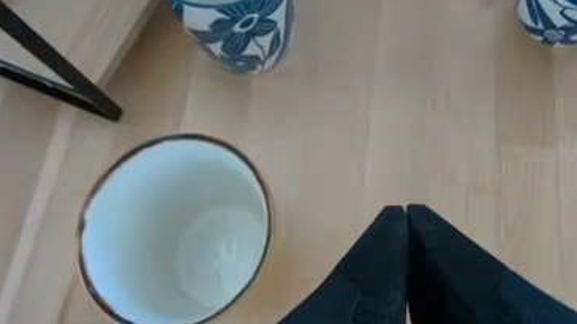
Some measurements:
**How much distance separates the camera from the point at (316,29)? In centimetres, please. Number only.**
42.0

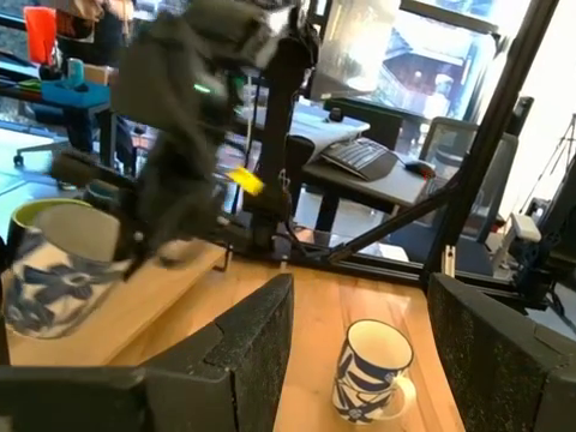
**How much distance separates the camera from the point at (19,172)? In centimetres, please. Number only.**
295.9

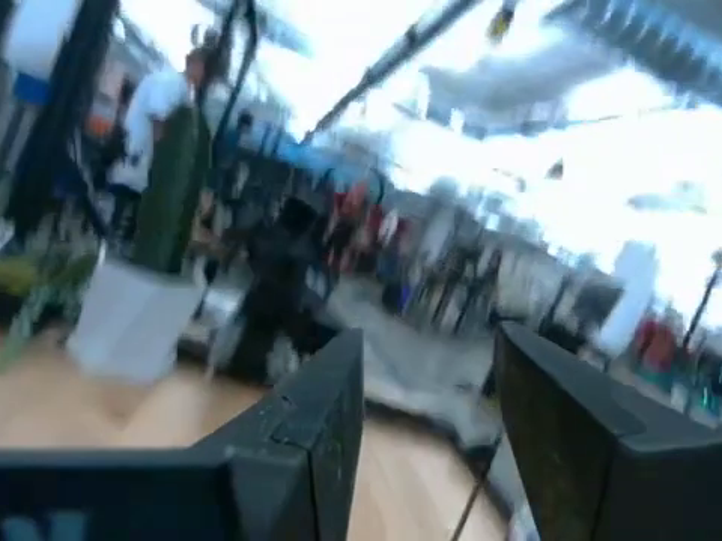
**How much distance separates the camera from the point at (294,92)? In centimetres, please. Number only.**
397.5

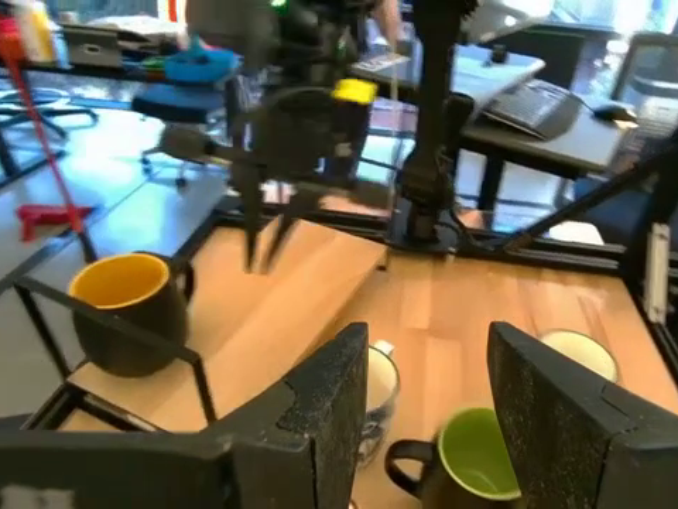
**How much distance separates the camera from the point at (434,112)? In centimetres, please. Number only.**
64.3

